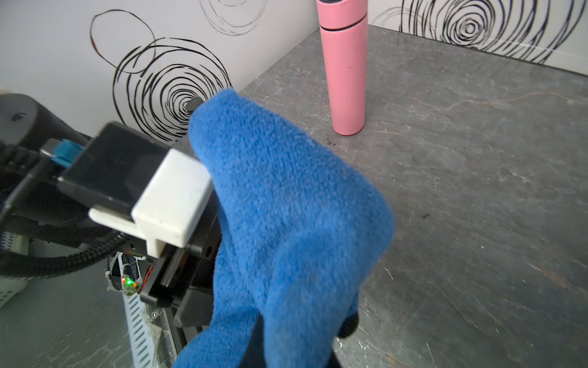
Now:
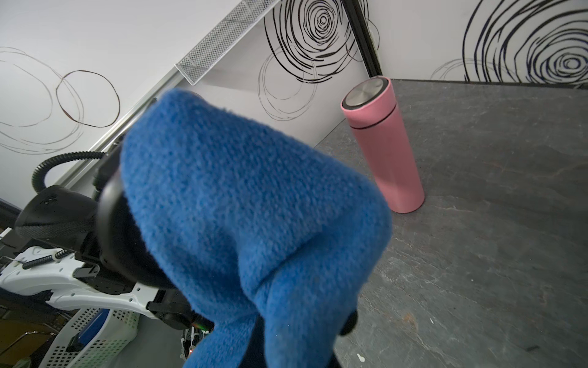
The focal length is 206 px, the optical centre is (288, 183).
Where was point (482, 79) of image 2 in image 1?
[411, 32]
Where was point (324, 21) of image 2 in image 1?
out of view
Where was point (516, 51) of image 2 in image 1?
[440, 8]
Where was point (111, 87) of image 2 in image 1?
out of view
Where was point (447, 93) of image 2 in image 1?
[386, 38]
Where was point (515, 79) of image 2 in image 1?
[433, 36]
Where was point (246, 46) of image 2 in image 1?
out of view
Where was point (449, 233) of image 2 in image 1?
[380, 149]
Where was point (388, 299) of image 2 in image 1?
hidden
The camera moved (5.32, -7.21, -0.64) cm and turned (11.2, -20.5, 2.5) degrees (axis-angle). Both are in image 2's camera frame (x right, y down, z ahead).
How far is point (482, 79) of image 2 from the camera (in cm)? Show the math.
Match in image 1: (411, 32)
Lens distortion: small, but non-square pixels can throw off triangulation
Depth ≈ 46.7 cm
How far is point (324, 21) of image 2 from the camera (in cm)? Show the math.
Match in image 1: out of view, so can't triangulate
Depth ≈ 60.8 cm
